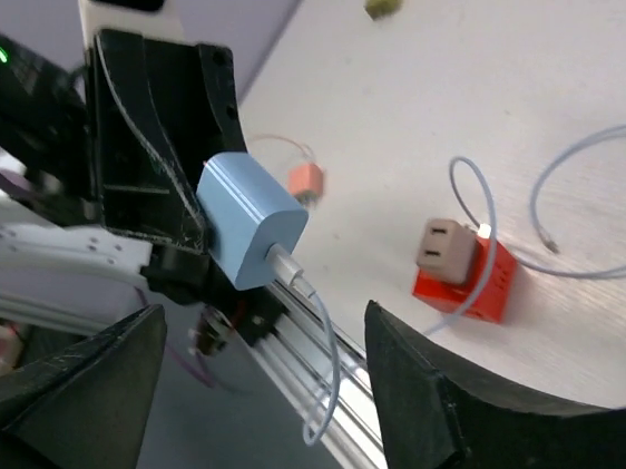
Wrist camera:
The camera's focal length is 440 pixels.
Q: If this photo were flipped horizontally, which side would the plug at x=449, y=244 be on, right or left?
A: left
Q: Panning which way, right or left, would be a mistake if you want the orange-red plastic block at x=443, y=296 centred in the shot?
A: left
